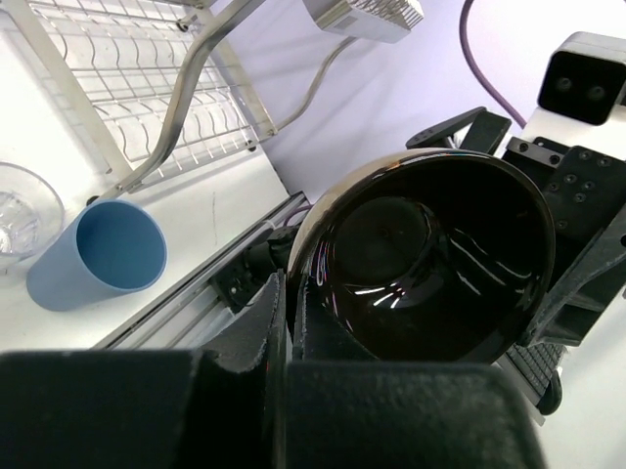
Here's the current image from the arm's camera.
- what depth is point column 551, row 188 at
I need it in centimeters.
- 22.7 cm
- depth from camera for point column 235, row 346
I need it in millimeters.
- 81 mm
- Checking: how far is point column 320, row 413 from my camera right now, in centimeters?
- 3.1 cm
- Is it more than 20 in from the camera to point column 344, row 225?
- no
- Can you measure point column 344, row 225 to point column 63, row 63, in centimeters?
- 42.7 cm
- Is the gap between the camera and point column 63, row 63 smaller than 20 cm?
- no
